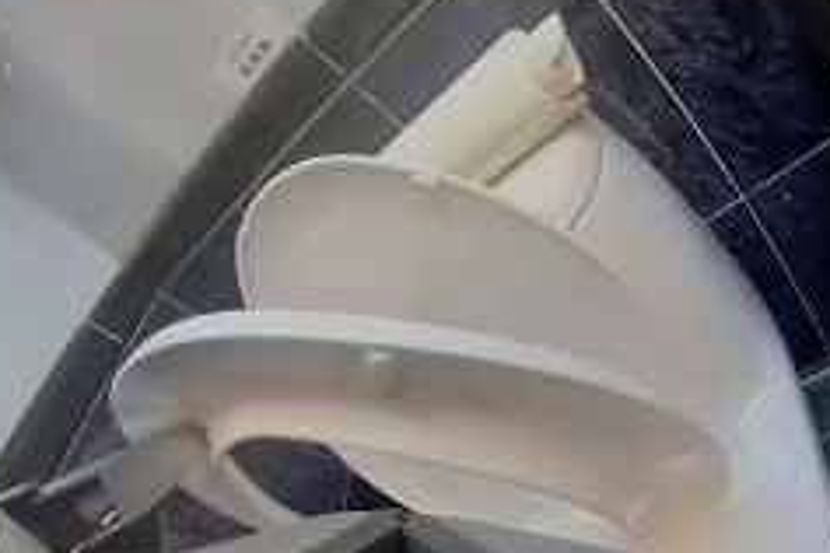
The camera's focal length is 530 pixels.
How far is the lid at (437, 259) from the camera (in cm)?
40.6
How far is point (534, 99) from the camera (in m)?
0.42
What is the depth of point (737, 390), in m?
0.44
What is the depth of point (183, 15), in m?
0.49
